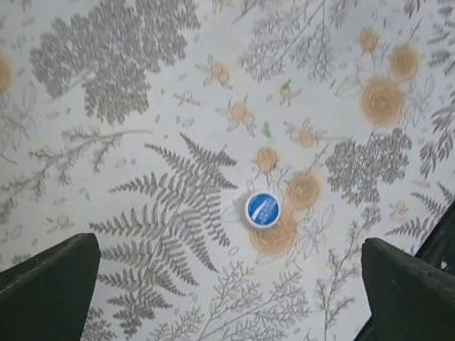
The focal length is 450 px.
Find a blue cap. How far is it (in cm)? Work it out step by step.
Location: (262, 210)
Opposite edges: (245, 210), (280, 210)
Span in pixels = 280 - 245 = 35 px
Real span: about 2.8 cm
Distance = focal length * real span / span in pixels = 450 * 2.8 / 35 = 36.0 cm
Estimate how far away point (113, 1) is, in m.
0.337
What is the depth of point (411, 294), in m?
0.109
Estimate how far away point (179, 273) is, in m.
0.344
